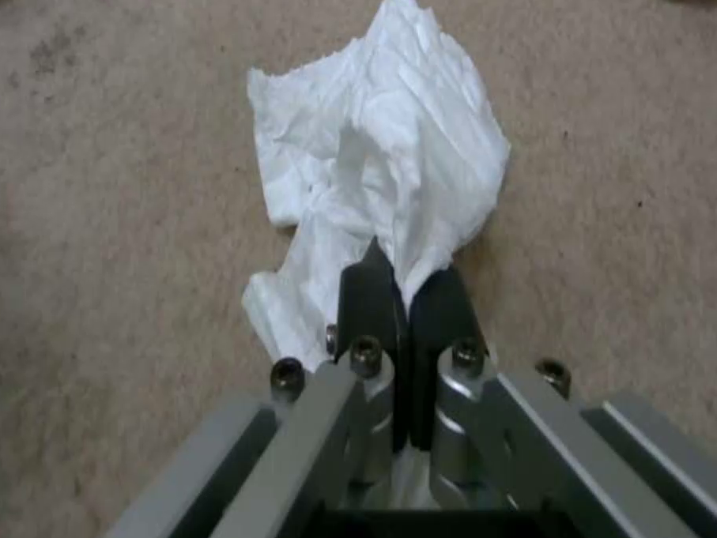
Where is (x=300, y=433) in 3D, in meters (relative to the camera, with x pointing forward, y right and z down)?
(0.070, -0.010, 0.022)

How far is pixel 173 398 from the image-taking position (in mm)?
107

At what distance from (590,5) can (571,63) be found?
0.031 m

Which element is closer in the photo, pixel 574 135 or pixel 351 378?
pixel 351 378

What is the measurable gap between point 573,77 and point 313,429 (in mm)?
142

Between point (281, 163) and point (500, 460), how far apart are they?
0.108m

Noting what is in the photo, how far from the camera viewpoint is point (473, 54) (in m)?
0.157

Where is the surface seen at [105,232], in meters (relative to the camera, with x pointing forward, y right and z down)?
(0.131, -0.085, -0.009)

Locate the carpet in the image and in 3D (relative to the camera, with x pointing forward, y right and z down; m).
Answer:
(103, 219), at (0.133, -0.087, -0.013)

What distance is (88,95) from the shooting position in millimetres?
162

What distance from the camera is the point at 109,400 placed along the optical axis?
0.109 metres

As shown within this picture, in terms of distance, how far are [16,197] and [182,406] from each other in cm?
9.4

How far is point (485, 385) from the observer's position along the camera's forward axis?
0.084m

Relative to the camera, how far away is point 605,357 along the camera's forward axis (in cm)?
10.8

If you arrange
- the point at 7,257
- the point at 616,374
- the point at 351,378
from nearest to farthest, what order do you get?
the point at 351,378, the point at 616,374, the point at 7,257

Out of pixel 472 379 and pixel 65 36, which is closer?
pixel 472 379

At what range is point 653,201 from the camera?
0.124 metres

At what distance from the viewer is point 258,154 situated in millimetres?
148
